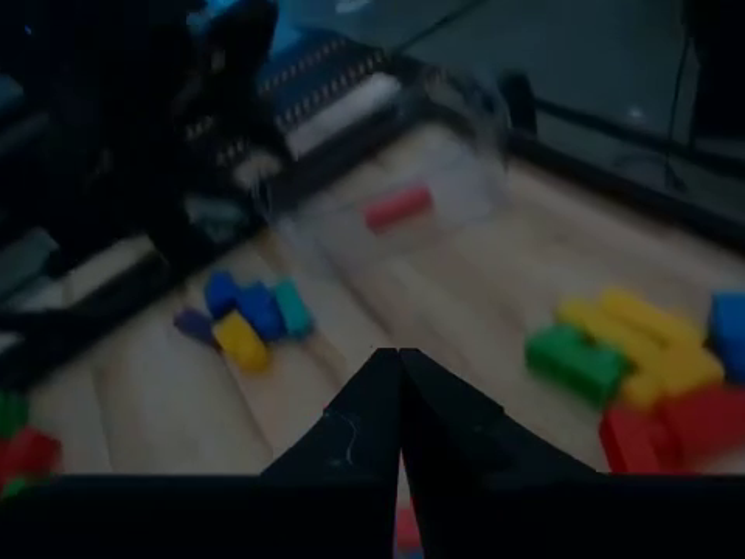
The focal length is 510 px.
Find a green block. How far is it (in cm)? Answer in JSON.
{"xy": [584, 365], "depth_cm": 34.8}
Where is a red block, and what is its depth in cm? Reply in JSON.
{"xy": [395, 208], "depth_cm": 56.9}
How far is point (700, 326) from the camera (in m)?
0.365
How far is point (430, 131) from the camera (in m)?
0.665
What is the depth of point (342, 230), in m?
0.587
